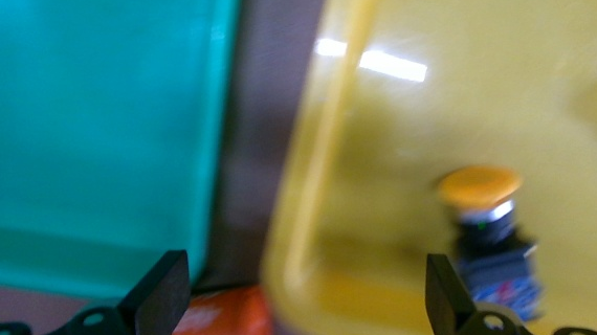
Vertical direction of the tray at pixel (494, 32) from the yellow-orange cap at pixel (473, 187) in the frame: up
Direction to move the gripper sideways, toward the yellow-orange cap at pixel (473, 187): right.
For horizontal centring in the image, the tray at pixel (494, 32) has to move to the left.
